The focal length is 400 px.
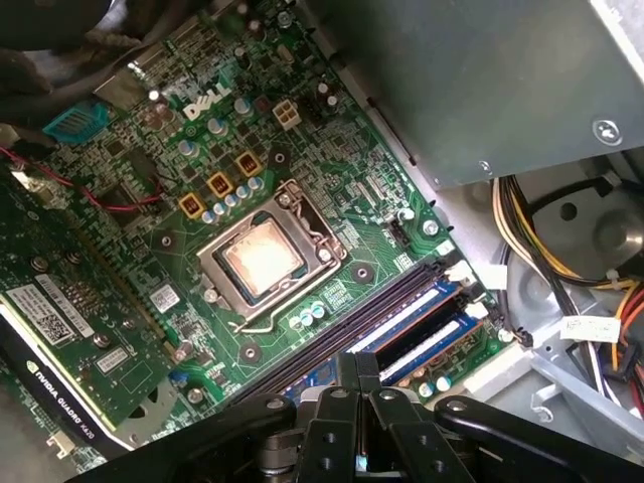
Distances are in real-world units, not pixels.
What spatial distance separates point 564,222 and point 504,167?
0.386 feet

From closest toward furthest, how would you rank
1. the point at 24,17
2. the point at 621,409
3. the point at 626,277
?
1. the point at 24,17
2. the point at 621,409
3. the point at 626,277

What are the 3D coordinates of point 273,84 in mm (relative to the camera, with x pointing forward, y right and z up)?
(206, -26, 84)

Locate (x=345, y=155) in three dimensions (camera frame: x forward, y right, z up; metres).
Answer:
(0.209, 0.012, 0.047)

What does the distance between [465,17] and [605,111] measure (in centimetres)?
4.2

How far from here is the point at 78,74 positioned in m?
0.148

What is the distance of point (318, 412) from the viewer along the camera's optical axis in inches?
4.15

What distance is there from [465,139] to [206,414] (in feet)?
0.626

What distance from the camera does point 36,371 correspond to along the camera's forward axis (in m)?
0.145

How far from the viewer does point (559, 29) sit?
0.077 m

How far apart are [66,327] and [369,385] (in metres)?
0.120

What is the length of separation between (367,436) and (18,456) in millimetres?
194

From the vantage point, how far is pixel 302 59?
0.674ft

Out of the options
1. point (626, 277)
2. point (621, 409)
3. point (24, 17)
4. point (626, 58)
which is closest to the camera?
point (626, 58)

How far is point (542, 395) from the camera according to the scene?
8.36 inches

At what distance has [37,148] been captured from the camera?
0.198 metres

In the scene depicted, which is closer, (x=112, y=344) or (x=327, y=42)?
(x=112, y=344)

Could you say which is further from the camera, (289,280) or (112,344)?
(289,280)

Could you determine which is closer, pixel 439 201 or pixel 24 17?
pixel 24 17

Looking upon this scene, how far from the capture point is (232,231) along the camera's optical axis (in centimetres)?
20.8

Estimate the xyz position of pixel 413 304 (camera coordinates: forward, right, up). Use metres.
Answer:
(0.195, 0.044, -0.029)

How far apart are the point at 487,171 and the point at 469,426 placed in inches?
3.47

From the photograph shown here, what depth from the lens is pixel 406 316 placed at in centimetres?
19.1
